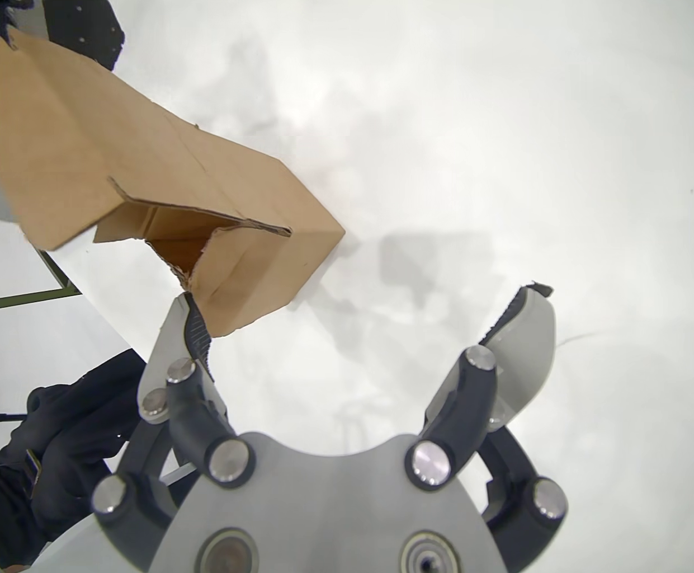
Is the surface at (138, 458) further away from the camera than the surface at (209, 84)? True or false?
false
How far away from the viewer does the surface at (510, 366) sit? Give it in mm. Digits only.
78
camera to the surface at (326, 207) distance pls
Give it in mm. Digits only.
199
